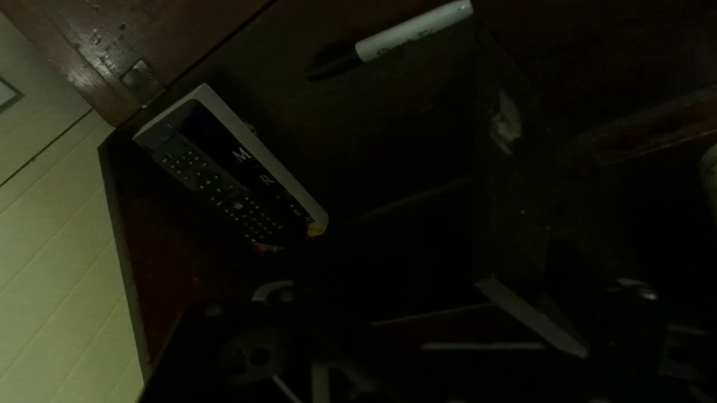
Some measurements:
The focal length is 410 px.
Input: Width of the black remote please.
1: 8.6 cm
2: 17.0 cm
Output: 1
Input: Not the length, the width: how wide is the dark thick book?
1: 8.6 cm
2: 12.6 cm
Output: 1
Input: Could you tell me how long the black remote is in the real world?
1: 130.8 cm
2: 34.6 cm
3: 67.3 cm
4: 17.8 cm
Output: 4
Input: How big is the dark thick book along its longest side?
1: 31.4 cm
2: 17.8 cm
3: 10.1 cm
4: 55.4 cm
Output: 2
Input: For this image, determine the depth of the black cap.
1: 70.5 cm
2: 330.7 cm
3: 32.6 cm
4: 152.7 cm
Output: 3
